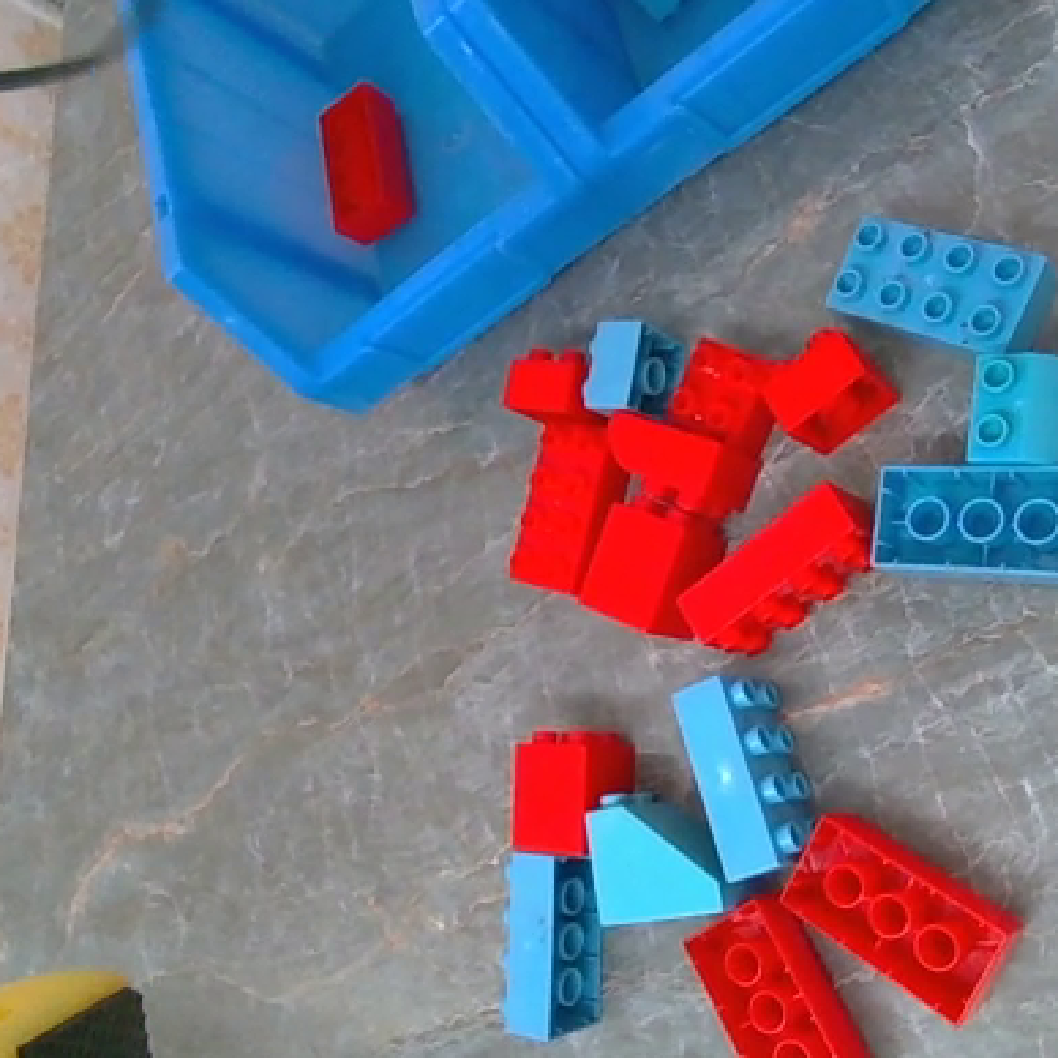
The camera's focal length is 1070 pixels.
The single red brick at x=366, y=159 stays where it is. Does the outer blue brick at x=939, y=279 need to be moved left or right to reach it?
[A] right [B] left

[B] left

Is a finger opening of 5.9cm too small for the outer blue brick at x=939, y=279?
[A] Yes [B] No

[B] No

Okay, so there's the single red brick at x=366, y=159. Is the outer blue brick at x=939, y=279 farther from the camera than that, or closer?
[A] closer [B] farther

[A] closer

